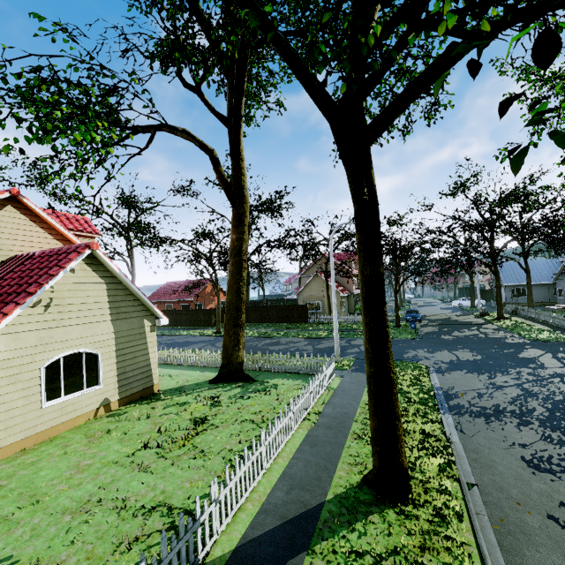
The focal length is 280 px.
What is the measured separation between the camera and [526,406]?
10.2 meters

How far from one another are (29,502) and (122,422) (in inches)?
150

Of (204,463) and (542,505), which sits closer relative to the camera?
(542,505)

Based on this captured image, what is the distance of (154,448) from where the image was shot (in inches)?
327

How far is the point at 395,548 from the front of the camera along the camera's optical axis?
4969 mm

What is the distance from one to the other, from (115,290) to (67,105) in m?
7.46

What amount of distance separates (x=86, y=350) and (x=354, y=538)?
10.3 m

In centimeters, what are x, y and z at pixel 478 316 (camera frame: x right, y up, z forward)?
(2377, -413, 3434)

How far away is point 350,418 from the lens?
9.75 meters

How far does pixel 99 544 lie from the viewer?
521cm

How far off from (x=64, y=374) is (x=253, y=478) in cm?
764

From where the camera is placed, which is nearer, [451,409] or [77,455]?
[77,455]

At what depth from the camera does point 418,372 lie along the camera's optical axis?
14.3 metres

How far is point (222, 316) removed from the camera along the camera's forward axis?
3925 centimetres

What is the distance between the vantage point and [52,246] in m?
14.1

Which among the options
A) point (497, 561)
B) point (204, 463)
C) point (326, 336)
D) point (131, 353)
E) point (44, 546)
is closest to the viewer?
point (497, 561)

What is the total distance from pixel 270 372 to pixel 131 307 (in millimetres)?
7817

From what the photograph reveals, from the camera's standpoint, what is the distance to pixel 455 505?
5938mm

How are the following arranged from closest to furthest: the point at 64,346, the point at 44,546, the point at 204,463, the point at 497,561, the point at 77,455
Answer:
the point at 497,561 < the point at 44,546 < the point at 204,463 < the point at 77,455 < the point at 64,346

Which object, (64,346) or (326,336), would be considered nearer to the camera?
(64,346)

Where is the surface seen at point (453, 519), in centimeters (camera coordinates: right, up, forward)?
(335, -464, 554)

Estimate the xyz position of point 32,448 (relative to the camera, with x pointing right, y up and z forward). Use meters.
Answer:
(-7.68, -5.11, 8.67)

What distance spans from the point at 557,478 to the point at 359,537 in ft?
16.7
